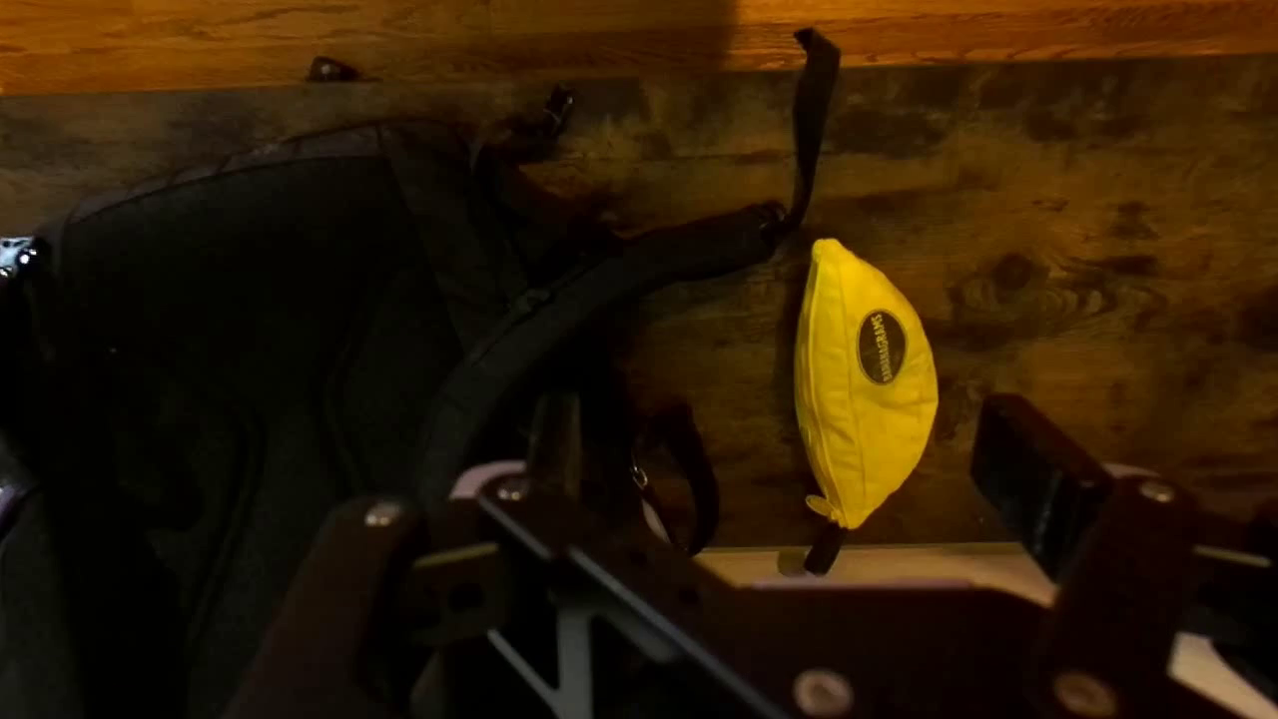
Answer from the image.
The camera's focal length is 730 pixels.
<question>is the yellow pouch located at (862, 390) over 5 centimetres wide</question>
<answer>yep</answer>
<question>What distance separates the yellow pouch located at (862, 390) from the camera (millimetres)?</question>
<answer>around 469 millimetres</answer>
